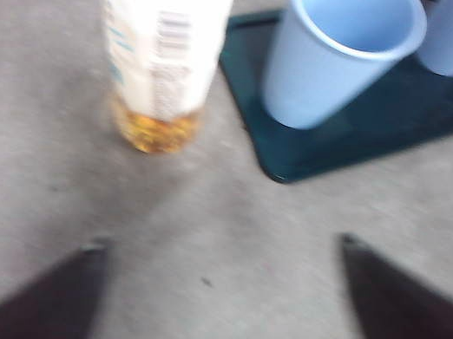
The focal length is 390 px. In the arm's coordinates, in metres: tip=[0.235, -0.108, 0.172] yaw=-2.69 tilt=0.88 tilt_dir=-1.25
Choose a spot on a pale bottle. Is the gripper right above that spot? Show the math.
Pale bottle: pixel (166, 31)
Spot straight below the gripper: (192, 315)
Error right in the picture: about -0.026 m
Error up in the picture: about 0.111 m
Picture right, in the arm's axes = (cos(yaw), sin(yaw)) = (cos(-2.69), sin(-2.69)) = (-0.900, -0.436)
Picture up, in the arm's axes = (-sin(yaw), cos(yaw)) = (0.436, -0.900)
Move = error right * picture right + error up * picture up = -0.026 * (-0.900, -0.436) + 0.111 * (0.436, -0.900) = (0.072, -0.089) m
New position = tip + move = (0.235, -0.108) + (0.072, -0.089) = (0.307, -0.197) m
Distance to move = sqrt(0.072^2 + (-0.089)^2) = 0.114 m
Lined up (within 0.02 m)? 0.114 >= 0.02, so no
